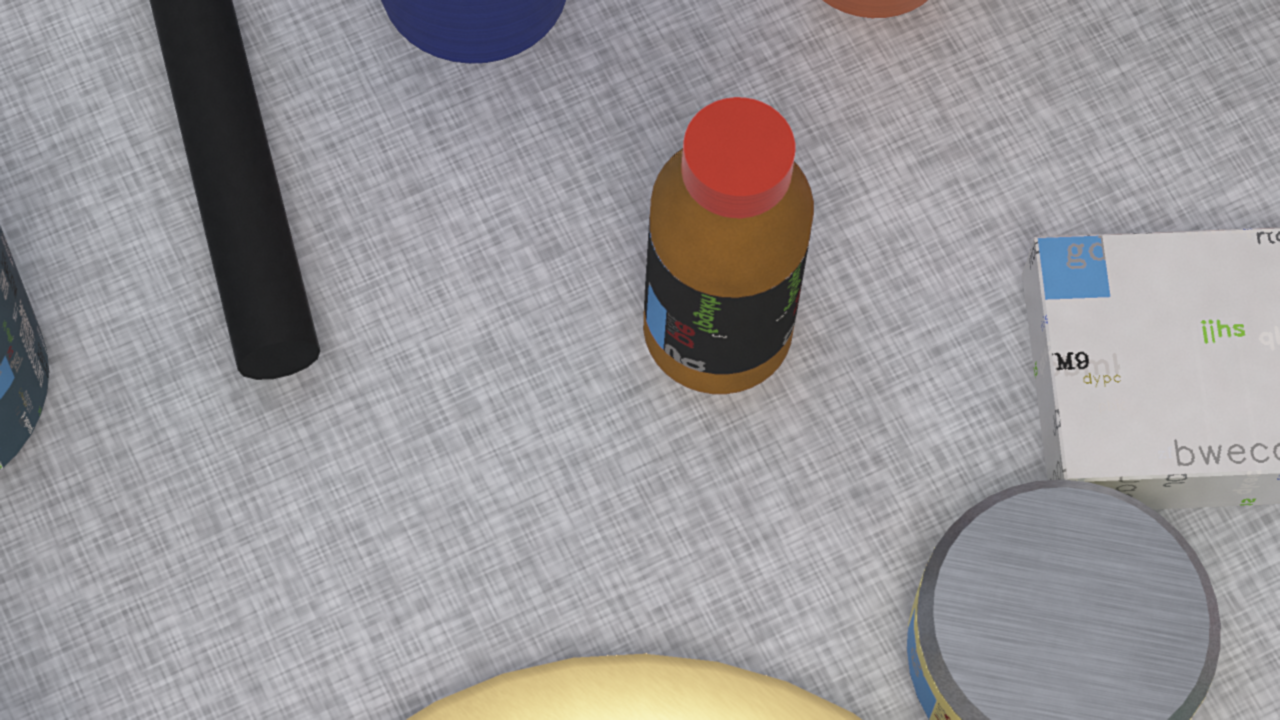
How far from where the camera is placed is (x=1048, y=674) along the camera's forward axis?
2.629ft

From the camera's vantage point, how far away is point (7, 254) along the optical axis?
0.801 meters

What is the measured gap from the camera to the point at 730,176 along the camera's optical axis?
77.3 centimetres

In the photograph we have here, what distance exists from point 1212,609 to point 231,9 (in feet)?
1.143

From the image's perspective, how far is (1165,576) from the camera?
0.814 metres

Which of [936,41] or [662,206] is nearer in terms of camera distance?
[662,206]

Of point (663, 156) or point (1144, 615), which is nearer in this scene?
point (1144, 615)

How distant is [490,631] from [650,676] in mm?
53

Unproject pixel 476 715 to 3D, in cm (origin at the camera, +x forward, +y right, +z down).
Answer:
(81.0, -4.6, 9.9)

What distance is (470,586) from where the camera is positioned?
0.845m

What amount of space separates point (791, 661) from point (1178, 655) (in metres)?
0.110

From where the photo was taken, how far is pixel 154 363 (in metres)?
0.871

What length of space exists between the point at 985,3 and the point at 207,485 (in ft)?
0.955

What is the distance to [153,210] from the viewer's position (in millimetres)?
892

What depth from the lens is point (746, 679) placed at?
81.5cm

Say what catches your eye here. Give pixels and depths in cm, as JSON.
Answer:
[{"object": "can", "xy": [1063, 611], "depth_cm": 80.9}]

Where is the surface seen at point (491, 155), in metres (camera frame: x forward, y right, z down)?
(0.903, -0.046, -0.063)
